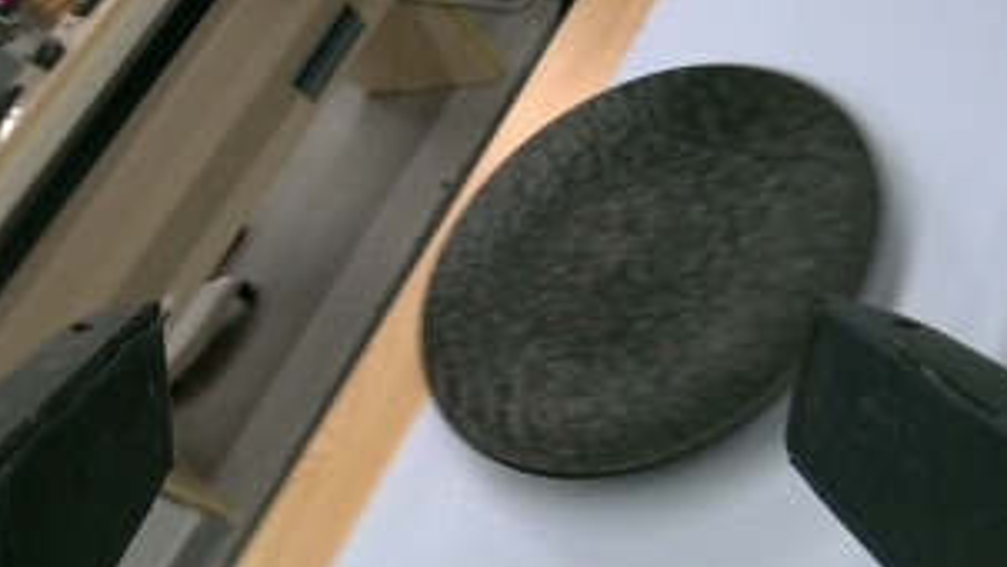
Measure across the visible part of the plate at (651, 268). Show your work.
True span ~ 19.9 cm
Opposite edges: (500, 463), (792, 77)
Span in the image = sqrt((792 - 500)**2 + (463 - 77)**2) = 484 px
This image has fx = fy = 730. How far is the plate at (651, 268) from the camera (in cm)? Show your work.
Depth = focal length * true span / span in the image = 730 * 19.9 / 484 = 30.0 cm
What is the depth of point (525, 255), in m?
0.356
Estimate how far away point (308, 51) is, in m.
1.391
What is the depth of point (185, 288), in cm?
131.3
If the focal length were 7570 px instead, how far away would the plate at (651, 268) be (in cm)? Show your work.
Depth = focal length * true span / span in the image = 7570 * 19.9 / 484 = 311.2 cm
